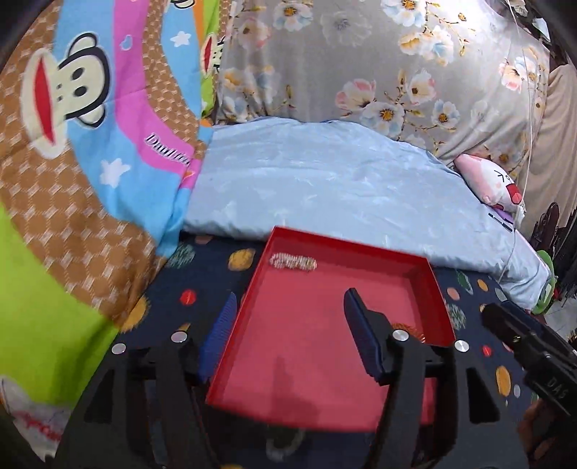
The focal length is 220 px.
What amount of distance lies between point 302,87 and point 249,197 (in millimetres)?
764

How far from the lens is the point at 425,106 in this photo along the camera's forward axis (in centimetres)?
77.8

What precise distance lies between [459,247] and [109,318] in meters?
0.600

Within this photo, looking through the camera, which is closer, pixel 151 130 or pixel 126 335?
pixel 126 335

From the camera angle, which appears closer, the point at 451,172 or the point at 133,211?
the point at 133,211

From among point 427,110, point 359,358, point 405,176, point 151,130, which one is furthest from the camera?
point 427,110

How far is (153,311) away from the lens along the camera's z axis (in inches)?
8.74

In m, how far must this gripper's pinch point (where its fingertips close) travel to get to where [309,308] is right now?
0.146

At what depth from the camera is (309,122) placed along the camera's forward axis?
3.161 feet

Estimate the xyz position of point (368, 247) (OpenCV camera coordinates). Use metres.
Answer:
(0.114, 0.018, 0.303)

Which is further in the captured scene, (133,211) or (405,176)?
(405,176)

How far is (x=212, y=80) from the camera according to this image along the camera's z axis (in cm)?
66.1

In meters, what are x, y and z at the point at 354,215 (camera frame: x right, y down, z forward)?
(0.118, -0.034, 0.388)

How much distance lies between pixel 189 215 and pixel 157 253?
0.257 feet

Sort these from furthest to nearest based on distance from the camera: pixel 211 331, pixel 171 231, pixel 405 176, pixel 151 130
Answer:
1. pixel 405 176
2. pixel 151 130
3. pixel 171 231
4. pixel 211 331

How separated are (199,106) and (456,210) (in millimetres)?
812

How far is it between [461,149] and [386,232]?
3.183ft

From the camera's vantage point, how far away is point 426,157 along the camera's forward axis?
3.020ft

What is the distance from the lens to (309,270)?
1.027 ft

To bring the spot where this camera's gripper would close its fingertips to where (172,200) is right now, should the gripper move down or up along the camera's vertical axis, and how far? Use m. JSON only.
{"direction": "up", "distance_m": 0.087}

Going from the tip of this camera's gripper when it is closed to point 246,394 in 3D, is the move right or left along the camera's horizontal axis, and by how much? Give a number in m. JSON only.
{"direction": "left", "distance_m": 0.040}

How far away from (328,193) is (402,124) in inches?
31.17

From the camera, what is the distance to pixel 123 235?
24.1 cm

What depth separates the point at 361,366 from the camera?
0.663 ft

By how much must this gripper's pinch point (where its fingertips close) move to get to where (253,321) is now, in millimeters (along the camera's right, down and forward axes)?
(-40, 64, 105)

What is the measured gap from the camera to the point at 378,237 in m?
0.347

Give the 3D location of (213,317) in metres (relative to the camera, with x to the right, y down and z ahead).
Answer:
(-0.034, 0.037, 0.091)
